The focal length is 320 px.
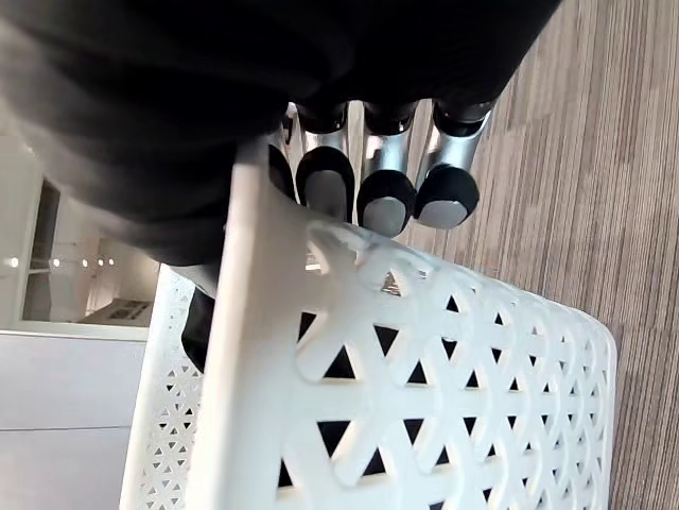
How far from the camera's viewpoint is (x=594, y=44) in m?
0.696

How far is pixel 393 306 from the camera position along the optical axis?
3.13 inches

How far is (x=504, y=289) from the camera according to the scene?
11.7 centimetres

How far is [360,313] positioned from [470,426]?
0.177ft

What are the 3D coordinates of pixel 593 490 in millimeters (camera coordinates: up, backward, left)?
(-101, -143, -119)

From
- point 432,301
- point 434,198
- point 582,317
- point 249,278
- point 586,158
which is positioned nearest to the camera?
point 249,278

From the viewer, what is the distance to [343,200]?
104 mm

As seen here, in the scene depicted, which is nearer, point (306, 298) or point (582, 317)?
point (306, 298)

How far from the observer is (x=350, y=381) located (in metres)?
0.069

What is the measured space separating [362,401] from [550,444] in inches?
3.95

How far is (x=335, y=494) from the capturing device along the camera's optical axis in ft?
0.215

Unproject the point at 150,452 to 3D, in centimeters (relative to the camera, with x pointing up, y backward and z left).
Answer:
(-11.7, -20.4, 11.5)

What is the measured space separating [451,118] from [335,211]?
0.148 feet

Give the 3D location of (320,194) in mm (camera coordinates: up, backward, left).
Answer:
(23, -102, 3)

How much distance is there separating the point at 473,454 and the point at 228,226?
92 millimetres

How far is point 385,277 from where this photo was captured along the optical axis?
0.275 feet

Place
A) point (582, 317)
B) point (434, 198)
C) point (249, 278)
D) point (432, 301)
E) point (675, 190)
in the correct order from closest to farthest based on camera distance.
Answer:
point (249, 278) < point (432, 301) < point (434, 198) < point (582, 317) < point (675, 190)

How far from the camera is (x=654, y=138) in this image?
1.902 ft

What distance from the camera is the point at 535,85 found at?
0.827m

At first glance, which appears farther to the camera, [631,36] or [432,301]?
[631,36]

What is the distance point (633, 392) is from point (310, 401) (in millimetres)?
761

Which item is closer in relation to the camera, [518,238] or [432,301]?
[432,301]

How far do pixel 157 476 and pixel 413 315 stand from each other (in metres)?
0.217
